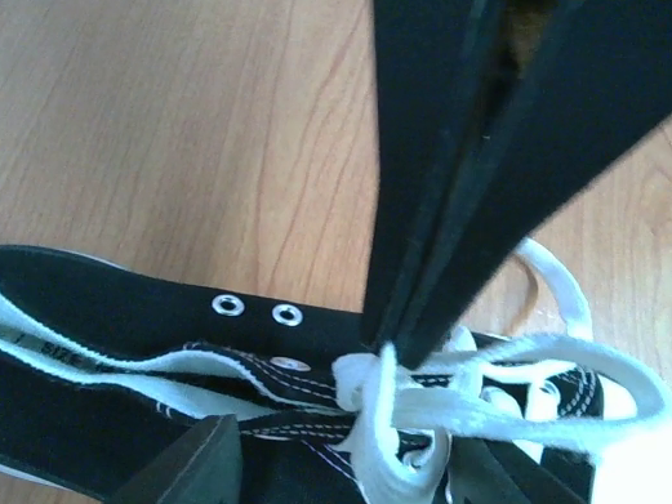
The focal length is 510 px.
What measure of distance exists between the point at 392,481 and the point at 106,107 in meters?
0.186

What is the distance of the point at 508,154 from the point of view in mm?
64

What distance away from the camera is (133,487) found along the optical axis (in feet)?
0.216

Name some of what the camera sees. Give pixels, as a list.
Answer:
- white lace knot [355,380]

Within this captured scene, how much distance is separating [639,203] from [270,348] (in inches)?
7.90

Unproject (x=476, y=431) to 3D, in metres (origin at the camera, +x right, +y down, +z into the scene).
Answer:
(0.023, 0.030, 0.083)

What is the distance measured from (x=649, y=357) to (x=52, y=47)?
0.283 metres

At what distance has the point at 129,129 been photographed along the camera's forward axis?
20.4 cm

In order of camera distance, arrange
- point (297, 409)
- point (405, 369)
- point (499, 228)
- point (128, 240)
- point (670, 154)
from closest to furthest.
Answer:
point (499, 228)
point (405, 369)
point (297, 409)
point (128, 240)
point (670, 154)

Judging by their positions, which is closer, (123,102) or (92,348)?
(92,348)

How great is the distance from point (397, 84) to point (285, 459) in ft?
0.351

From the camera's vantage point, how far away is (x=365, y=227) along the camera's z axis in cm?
20.8

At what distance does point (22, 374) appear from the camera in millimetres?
125

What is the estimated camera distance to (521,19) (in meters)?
0.064

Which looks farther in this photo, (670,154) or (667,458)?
(670,154)

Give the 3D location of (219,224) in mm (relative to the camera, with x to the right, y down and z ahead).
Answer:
(-45, -10, 195)

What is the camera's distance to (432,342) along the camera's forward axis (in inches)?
3.35

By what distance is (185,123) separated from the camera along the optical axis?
8.26 inches
